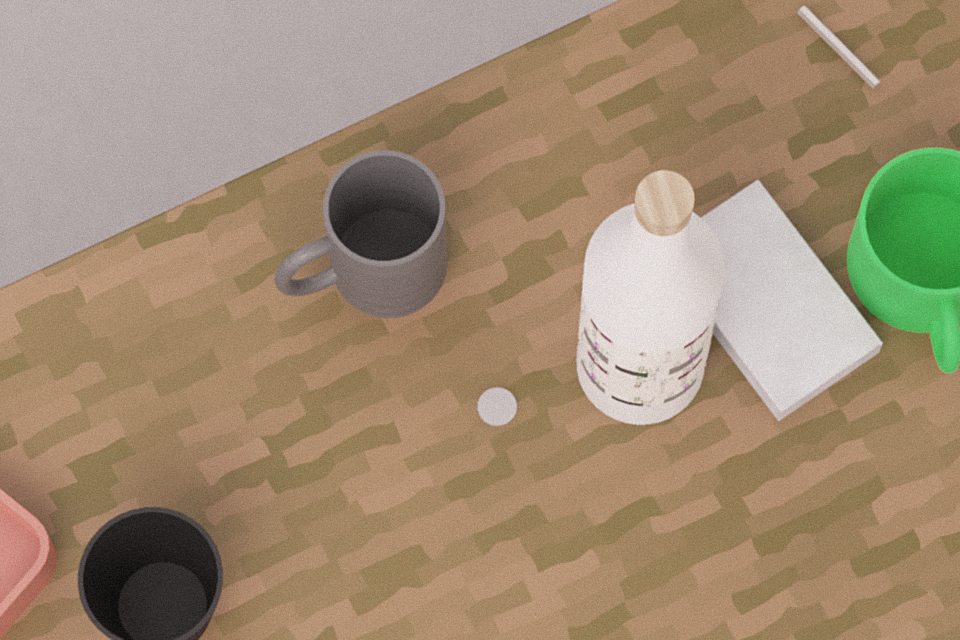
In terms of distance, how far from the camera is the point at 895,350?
2030 millimetres

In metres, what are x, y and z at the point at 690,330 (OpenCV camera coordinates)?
(0.114, 0.006, 1.852)

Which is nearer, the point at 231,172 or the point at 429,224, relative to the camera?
the point at 429,224

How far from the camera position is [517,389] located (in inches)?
79.69

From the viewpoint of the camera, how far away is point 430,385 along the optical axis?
6.644 ft

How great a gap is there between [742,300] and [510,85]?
20.0 cm

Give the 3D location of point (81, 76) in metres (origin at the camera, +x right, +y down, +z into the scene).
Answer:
(-0.342, -0.209, 2.928)

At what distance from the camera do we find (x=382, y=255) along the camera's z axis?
2.044 meters

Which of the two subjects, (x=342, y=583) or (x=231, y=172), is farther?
(x=231, y=172)

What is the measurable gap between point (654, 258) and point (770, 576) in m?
0.284

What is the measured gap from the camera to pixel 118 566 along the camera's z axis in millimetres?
1965

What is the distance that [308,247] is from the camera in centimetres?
195.7

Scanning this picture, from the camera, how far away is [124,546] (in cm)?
195.3

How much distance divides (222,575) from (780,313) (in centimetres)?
36.8

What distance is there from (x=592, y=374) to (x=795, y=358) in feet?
0.415

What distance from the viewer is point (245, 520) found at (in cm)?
200.1
